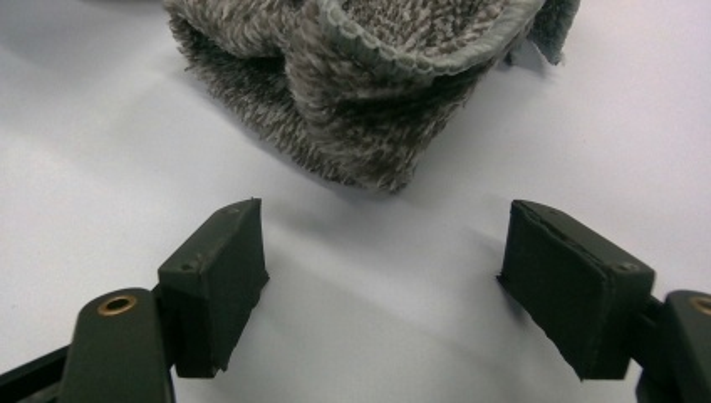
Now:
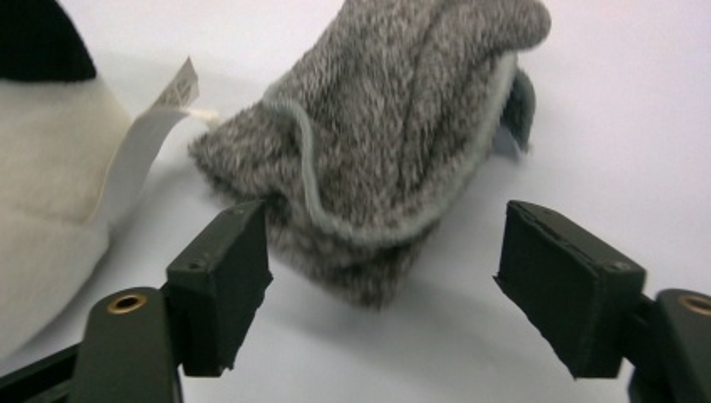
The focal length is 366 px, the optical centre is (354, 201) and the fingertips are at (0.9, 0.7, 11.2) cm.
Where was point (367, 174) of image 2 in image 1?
[392, 17]
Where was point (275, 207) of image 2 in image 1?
[265, 83]
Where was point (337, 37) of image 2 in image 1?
out of view
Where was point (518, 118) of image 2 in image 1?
[555, 21]
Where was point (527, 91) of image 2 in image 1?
out of view
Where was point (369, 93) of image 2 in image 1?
out of view
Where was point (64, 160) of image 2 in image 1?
out of view
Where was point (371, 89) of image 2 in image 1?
out of view
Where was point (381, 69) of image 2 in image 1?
out of view
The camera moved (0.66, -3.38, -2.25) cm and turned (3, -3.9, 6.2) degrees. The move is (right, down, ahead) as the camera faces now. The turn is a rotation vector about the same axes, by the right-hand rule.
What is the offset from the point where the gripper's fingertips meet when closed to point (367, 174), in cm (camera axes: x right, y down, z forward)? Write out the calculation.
Match in image 1: (392, 17)
Lens distortion: small
Without the rotation = (392, 17) rotated by (-3, 3.9, -6.2) degrees = (397, 35)
Parallax in y = 35 - 174 = -139 px
Pixels from centre = 35 - 201 = -166 px
Depth = (focal length · move down - pixels from centre · move ahead) / parallax = (366 · (-3.38) - (-166) · (-2.25)) / (-139) = (-1237.08 - 373.5) / (-139) = -1610.58 / (-139) = 11.6 cm
Right of the camera = (x - centre x) · depth / focal length = (367 - 354) · 11.6 / 366 = 0.4 cm
Down from the camera = (y - centre y) · depth / focal length = (174 - 201) · 11.6 / 366 = -0.9 cm
Offset = (right, down, depth) - fingertips = (0.4, -0.9, 11.6) - (0.9, 0.7, 11.2) = (-0.5, -1.6, 0.4) cm
Between the fingers? maybe
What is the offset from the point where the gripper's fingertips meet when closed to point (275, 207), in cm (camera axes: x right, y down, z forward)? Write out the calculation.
Match in image 1: (265, 83)
Lens distortion: small
Without the rotation = (265, 83) rotated by (-3, 3.9, -6.2) degrees = (281, 114)
Parallax in y = 114 - 207 = -93 px
Pixels from centre = 114 - 201 = -87 px
Depth = (focal length · move down - pixels from centre · move ahead) / parallax = (366 · (-3.38) - (-87) · (-2.25)) / (-93) = (-1237.08 - 195.75) / (-93) = -1432.83 / (-93) = 15.4 cm
Right of the camera = (x - centre x) · depth / focal length = (275 - 354) · 15.4 / 366 = -3.3 cm
Down from the camera = (y - centre y) · depth / focal length = (207 - 201) · 15.4 / 366 = 0.3 cm
Offset = (right, down, depth) - fingertips = (-3.3, 0.3, 15.4) - (0.9, 0.7, 11.2) = (-4.2, -0.4, 4.2) cm
Between the fingers? no
